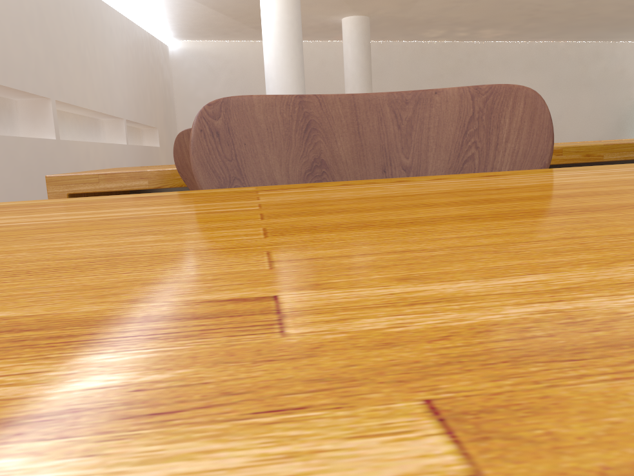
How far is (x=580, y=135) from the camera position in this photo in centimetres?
1110

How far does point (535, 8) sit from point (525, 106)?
912 cm

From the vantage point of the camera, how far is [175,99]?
10.1m

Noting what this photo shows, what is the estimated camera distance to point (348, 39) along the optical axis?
8.69 metres

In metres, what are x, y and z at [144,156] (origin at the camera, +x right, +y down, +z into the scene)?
(-2.07, -0.98, 6.87)

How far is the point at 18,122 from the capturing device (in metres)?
3.71

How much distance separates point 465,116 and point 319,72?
399 inches

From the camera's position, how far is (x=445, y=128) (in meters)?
0.62

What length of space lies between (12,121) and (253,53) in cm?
708

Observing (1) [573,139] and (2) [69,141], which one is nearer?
(2) [69,141]

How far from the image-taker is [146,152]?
276 inches

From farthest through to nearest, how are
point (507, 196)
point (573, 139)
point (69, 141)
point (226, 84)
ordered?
1. point (573, 139)
2. point (226, 84)
3. point (69, 141)
4. point (507, 196)

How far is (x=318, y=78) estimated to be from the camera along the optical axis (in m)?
10.4

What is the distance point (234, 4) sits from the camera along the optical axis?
7.75m

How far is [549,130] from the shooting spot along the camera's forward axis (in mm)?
622

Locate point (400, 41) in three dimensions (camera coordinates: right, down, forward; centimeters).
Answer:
(153, -358, 1044)

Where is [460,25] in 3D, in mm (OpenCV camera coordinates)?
(2363, -3503, 9450)

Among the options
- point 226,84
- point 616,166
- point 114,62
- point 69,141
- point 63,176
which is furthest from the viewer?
point 226,84

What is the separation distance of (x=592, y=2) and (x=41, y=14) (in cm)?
765

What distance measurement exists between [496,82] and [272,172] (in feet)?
36.4

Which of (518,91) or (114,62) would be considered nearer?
(518,91)

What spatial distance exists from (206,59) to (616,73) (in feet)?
25.5
